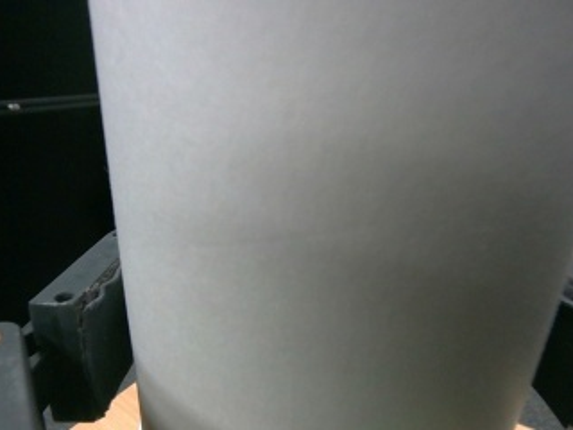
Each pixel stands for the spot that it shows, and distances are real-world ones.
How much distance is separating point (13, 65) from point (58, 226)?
49.4 centimetres

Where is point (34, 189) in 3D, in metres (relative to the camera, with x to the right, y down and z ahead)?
(-0.776, -0.080, 1.180)

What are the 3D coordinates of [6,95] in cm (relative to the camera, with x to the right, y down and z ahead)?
(-77.6, -33.0, 105.8)

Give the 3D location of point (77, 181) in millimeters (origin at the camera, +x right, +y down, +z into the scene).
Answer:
(-692, -110, 1274)

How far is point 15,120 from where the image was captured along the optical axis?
1087mm

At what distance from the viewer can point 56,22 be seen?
1.13m

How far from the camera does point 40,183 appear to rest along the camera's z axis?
1.19m

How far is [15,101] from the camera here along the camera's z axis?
3.526ft

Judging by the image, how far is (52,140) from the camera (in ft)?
3.88

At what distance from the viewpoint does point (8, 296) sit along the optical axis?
3.911ft

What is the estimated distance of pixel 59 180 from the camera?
1.23 meters

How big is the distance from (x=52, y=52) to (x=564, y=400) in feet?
4.57

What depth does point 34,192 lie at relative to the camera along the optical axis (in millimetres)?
1182

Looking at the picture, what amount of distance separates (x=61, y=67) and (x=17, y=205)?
438 millimetres

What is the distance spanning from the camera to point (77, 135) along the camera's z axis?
1237 mm
